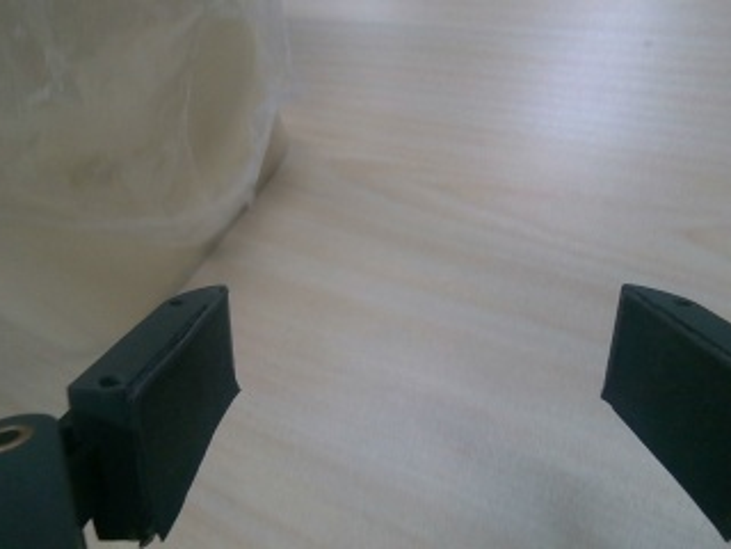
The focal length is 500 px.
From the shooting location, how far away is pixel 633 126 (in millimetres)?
208

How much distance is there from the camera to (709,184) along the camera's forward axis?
0.599 feet

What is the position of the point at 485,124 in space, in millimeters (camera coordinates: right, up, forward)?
(55, 69, 227)

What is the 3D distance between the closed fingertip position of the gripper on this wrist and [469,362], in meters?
0.057

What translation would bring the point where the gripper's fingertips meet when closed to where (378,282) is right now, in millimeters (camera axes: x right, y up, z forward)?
(-6, 4, 73)

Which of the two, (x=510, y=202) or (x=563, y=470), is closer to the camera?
(x=563, y=470)

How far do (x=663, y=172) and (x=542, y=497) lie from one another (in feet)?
0.437

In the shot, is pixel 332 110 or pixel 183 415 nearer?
pixel 183 415

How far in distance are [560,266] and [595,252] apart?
0.013m

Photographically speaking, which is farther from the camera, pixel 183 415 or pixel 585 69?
pixel 585 69

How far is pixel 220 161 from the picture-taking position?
0.196 metres

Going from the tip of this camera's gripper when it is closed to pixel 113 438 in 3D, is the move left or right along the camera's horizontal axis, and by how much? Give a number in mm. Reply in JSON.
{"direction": "left", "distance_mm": 43}

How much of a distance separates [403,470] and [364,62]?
0.220m

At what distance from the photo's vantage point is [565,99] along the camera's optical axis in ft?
0.742

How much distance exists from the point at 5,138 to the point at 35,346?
106 millimetres

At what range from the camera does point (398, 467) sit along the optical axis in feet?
0.475

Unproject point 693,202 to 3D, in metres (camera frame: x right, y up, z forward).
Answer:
(0.120, 0.026, 0.179)

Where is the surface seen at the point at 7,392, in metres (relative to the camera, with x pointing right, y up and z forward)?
(-0.135, -0.045, 0.189)

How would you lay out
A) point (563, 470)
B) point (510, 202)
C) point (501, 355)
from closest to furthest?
1. point (563, 470)
2. point (501, 355)
3. point (510, 202)

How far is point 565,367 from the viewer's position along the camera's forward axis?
6.01 inches

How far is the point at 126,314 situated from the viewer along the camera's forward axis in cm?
18.9

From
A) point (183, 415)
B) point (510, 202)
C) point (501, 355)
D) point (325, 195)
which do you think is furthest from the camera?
point (325, 195)

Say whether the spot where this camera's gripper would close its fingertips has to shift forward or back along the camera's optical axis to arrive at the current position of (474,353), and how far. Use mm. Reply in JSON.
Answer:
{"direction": "forward", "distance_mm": 49}

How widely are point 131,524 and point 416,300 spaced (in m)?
0.124

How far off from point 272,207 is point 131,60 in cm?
8.7

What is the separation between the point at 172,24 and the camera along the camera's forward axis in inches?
5.92

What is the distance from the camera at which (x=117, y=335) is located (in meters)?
0.193
